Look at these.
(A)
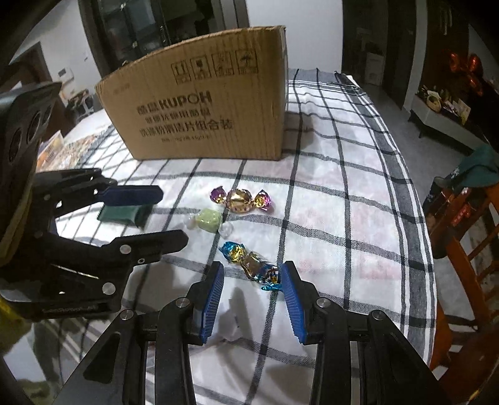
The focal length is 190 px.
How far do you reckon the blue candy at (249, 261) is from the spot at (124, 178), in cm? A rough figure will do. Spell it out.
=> Twenty-four centimetres
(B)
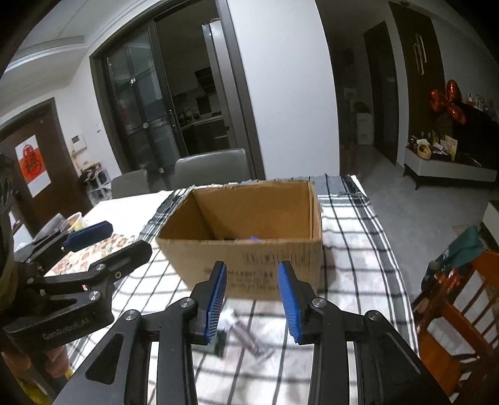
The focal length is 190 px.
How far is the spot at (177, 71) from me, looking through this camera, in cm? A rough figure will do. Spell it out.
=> Two hundred seventy-six centimetres
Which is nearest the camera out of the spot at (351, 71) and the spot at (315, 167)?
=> The spot at (315, 167)
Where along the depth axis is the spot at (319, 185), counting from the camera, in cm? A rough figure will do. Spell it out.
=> Fifty-nine centimetres
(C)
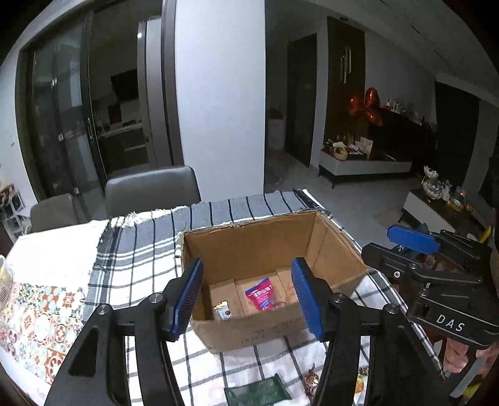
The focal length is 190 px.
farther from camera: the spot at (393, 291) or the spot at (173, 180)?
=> The spot at (173, 180)
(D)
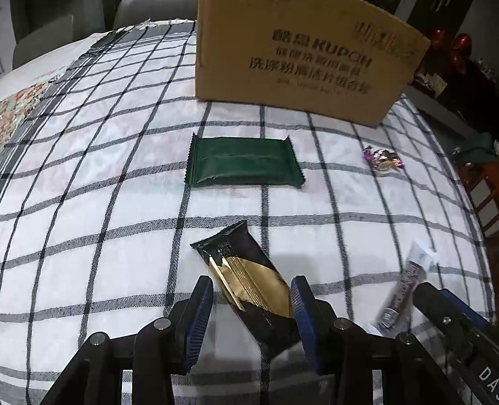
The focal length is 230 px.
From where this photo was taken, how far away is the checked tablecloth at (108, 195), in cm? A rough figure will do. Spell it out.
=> Sixteen centimetres
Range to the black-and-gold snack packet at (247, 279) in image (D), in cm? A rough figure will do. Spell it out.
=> Thirteen centimetres
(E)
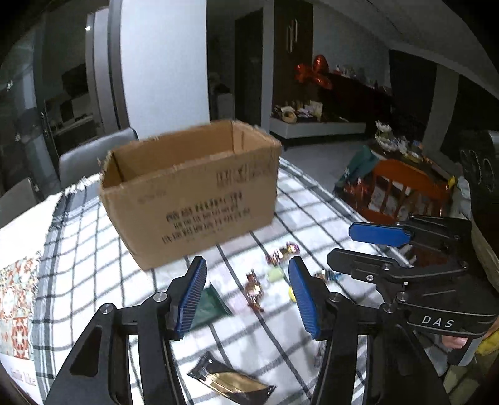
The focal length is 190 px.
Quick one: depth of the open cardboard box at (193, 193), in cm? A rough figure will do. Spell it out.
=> Twenty-two centimetres
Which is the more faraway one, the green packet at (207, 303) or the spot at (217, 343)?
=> The green packet at (207, 303)
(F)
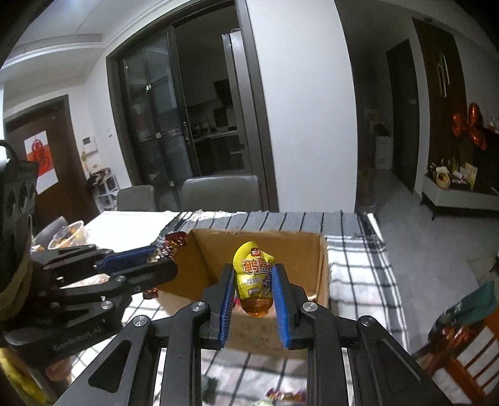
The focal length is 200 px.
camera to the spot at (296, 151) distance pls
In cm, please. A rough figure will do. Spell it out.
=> One hundred twenty-nine centimetres
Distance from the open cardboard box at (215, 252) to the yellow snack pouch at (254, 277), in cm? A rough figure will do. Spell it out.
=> Twenty-six centimetres
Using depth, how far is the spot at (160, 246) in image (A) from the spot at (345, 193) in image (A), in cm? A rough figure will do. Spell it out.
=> Eighteen centimetres
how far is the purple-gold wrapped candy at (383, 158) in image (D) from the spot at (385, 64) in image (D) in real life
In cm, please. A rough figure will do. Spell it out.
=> Eleven centimetres
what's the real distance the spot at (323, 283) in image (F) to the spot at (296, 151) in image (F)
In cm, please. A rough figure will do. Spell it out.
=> One hundred twenty centimetres
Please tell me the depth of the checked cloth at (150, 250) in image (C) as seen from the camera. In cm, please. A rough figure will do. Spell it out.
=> Forty-five centimetres
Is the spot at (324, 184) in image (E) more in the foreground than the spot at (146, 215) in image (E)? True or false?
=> False
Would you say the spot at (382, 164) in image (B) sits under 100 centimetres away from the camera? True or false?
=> False
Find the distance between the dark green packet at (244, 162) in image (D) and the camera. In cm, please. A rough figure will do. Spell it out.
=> Eighteen centimetres
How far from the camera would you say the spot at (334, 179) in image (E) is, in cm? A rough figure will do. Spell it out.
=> One hundred eighty-six centimetres
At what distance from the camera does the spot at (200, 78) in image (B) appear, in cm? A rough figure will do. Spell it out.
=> Two hundred eighty-five centimetres
